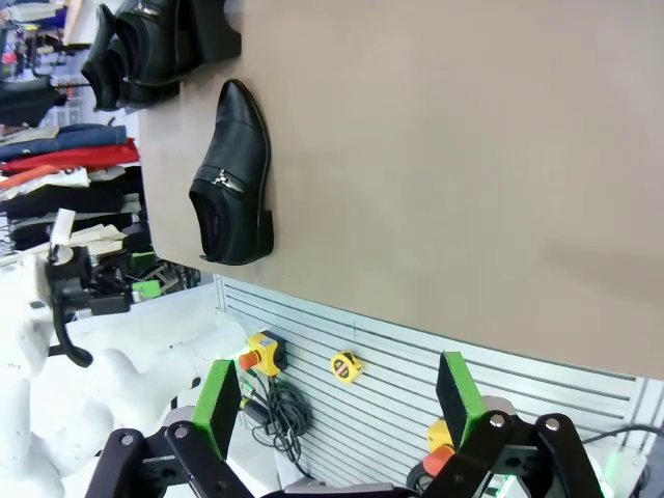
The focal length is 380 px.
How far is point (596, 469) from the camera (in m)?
0.368
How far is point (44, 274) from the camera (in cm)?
40.5
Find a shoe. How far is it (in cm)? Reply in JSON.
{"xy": [233, 183], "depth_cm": 48.8}
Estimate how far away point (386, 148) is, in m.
0.383
